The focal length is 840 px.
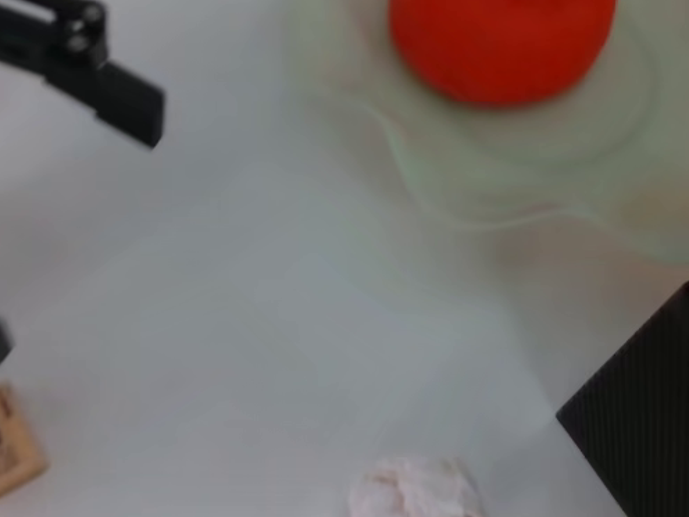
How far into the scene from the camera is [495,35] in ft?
1.00

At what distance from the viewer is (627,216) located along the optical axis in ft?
1.06

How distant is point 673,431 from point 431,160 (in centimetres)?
14.6

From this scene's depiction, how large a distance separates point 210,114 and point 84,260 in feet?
0.26

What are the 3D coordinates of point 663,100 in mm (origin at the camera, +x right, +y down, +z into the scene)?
(128, -64, 344)

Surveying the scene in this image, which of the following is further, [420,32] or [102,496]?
[420,32]

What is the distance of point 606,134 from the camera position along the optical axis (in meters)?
0.34

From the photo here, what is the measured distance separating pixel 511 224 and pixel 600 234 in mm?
33

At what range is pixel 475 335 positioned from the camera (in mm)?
303

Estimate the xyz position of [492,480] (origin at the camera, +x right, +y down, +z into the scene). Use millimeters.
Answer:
(49, 73, 280)

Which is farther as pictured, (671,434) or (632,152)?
(632,152)

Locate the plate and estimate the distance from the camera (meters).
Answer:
[596, 202], 0.326 meters

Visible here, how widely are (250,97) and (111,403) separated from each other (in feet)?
0.45

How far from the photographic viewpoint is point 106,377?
0.956 ft

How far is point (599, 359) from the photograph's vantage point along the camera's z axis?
0.30 metres

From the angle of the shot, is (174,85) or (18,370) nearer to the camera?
(18,370)

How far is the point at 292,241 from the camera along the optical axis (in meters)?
0.32

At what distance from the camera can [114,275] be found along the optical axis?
0.31m
